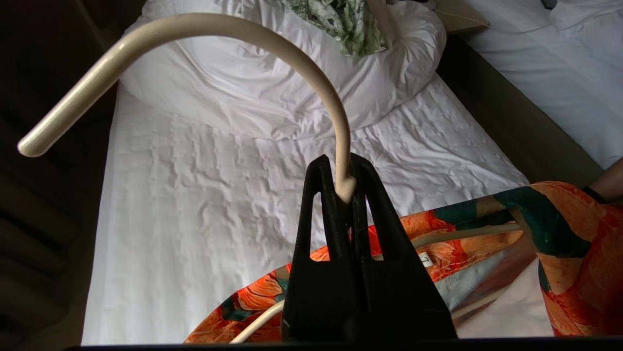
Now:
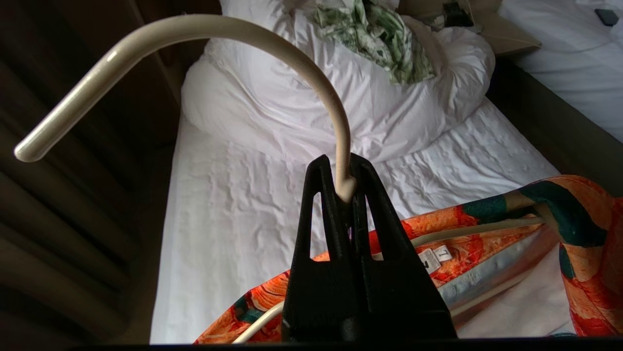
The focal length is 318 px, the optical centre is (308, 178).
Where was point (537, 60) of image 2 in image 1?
[485, 40]
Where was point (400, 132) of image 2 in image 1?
[351, 106]
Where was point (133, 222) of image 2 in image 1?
[71, 202]
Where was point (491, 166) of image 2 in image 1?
[438, 141]
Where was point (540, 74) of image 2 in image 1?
[488, 54]
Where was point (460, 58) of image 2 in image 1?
[412, 33]
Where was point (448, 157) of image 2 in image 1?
[397, 131]
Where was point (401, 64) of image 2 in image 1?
[353, 34]
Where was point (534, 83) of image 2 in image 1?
[482, 62]
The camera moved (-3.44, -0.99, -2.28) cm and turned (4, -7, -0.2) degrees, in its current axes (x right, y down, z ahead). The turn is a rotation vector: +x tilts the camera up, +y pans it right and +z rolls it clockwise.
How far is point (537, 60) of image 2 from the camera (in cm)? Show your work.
Same point in image 1: (485, 40)
Lens distortion: small
Corrected for the turn = (485, 40) rotated by (-4, 7, 0.2) degrees = (534, 57)
Disparity in x = 534 - 537 = -3 px, too small to triangulate
Depth by eye ~ 162.6 cm
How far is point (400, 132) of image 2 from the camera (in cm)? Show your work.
Same point in image 1: (351, 106)
Lens distortion: small
Corrected for the turn = (351, 106) rotated by (-4, 7, 0.2) degrees = (391, 128)
Disparity in x = 391 - 400 = -9 px, too small to triangulate
Depth by eye ~ 98.5 cm
